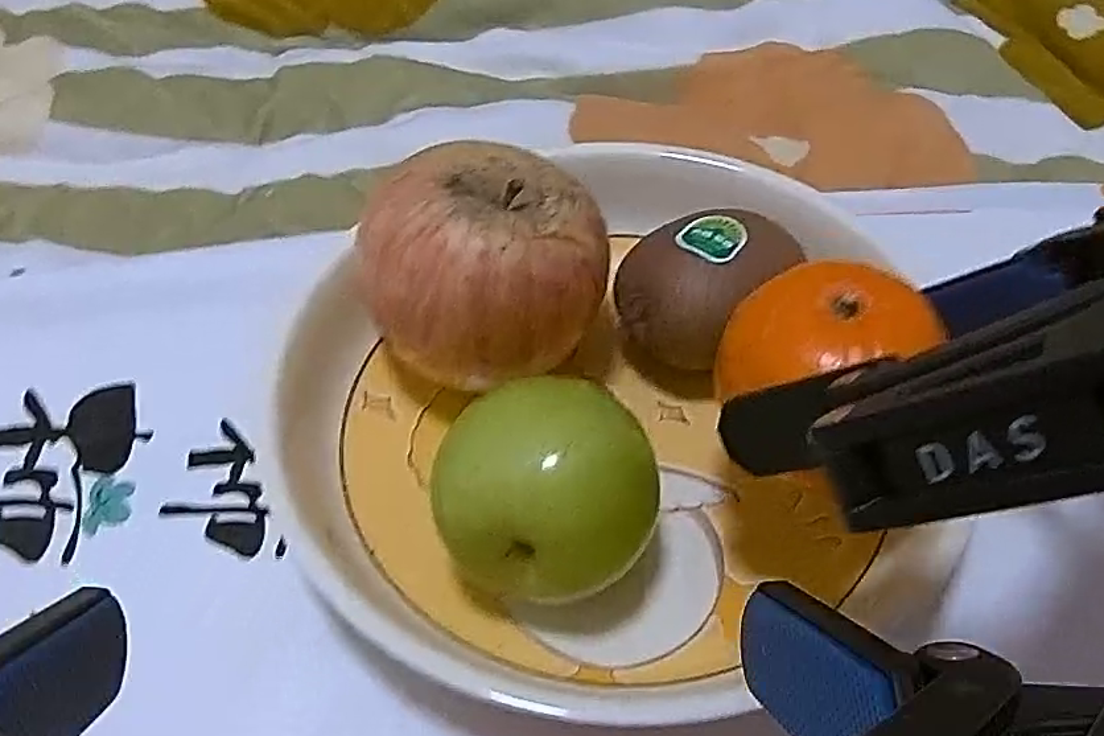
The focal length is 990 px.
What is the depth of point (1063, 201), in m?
0.352
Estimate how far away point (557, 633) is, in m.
0.240
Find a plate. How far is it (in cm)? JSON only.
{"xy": [317, 369], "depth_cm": 28.6}
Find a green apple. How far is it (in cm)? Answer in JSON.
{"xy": [546, 488], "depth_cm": 21.7}
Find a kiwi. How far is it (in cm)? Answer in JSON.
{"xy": [707, 290], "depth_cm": 26.6}
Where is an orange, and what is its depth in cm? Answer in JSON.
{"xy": [826, 329], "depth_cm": 20.5}
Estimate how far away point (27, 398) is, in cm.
32.2
